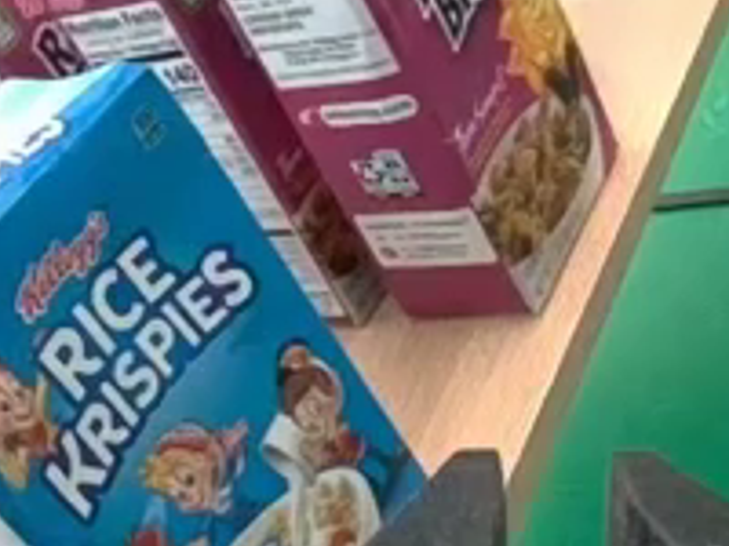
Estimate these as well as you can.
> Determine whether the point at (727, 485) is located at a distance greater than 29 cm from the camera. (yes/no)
Yes
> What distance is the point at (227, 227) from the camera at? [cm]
22.0 cm
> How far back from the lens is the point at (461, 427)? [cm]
28.4 cm
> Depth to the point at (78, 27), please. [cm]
30.9 cm
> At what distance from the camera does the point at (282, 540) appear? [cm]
22.9 cm
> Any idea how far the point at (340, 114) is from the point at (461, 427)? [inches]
3.1 in
